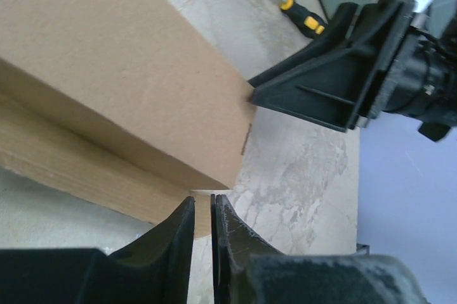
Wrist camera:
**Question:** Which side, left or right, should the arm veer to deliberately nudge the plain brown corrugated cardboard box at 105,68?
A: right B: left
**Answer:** B

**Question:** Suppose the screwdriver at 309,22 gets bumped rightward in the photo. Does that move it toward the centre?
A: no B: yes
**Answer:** A

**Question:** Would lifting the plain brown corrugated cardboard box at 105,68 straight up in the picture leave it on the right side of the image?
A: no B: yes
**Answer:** A

